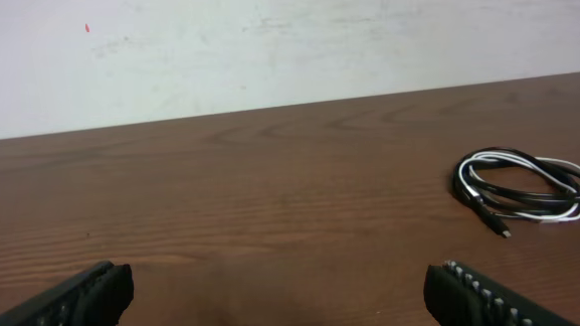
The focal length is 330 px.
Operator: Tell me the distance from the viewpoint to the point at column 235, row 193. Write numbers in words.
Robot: forty centimetres
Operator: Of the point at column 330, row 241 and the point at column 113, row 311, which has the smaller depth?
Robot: the point at column 113, row 311
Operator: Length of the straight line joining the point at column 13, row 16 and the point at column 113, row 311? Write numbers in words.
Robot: sixty centimetres
